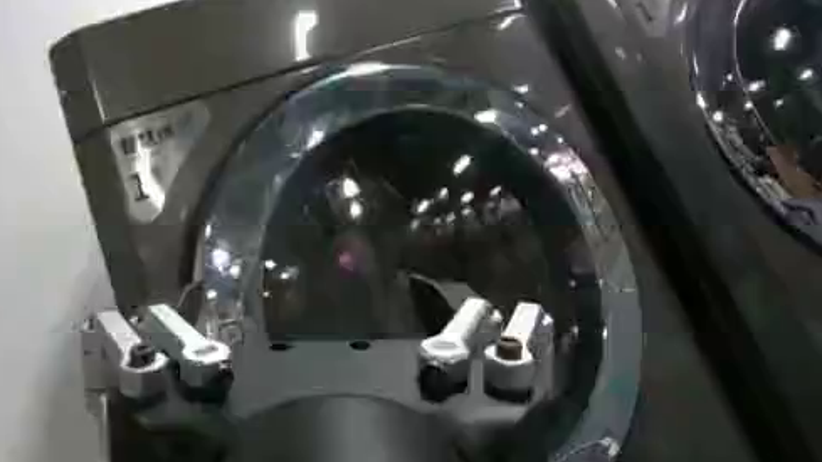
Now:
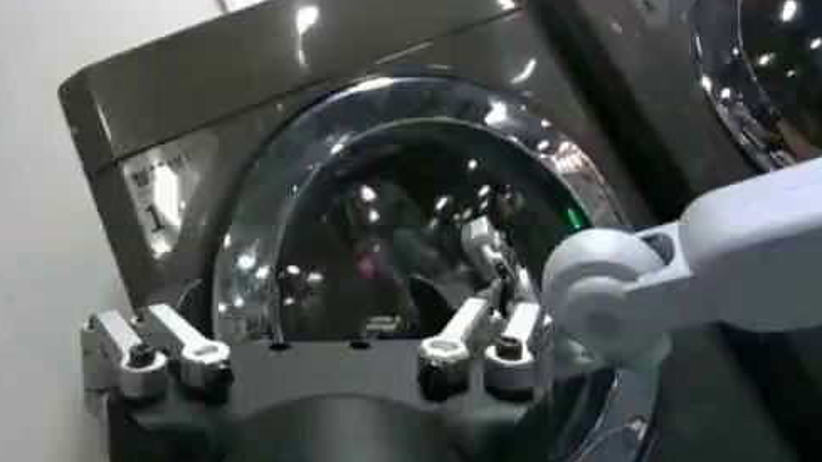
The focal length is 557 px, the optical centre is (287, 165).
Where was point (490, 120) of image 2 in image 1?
[486, 115]
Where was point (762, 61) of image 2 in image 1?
[752, 87]
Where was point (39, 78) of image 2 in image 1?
[28, 53]
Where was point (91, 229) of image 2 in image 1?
[69, 210]
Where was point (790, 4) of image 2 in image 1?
[784, 33]
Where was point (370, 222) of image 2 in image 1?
[352, 215]
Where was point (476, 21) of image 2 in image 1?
[474, 17]
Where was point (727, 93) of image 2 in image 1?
[719, 116]
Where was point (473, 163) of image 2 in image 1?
[466, 158]
